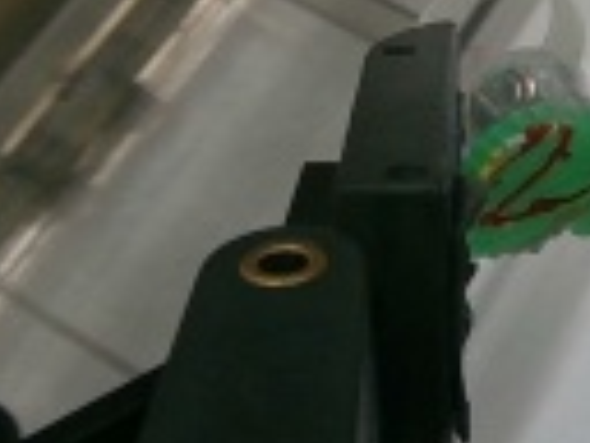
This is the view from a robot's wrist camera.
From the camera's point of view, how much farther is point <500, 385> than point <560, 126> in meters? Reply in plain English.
Depth difference is 0.104 metres.

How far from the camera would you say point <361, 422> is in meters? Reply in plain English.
Roughly 0.065 metres from the viewpoint.

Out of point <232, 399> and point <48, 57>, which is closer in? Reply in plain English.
Closer: point <232, 399>

